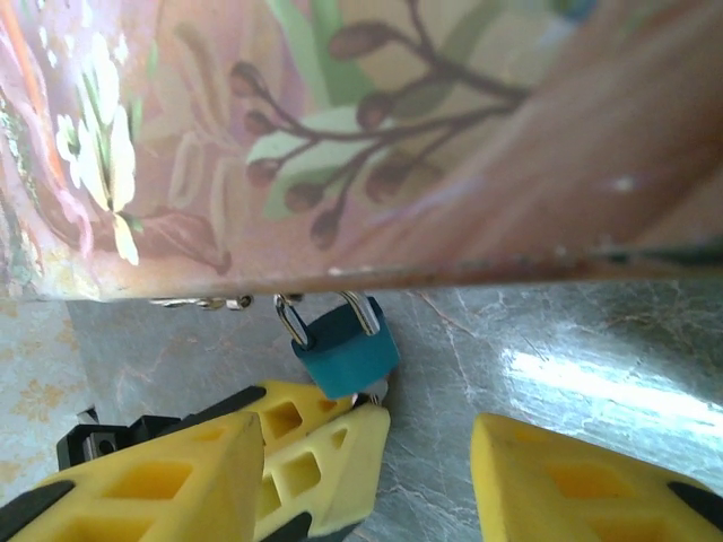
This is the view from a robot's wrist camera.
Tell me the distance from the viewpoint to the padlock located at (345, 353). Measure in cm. The padlock located at (345, 353) sits about 11.7 cm away.
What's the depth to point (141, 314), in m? 0.321 m, roughly.
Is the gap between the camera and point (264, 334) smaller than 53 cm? yes
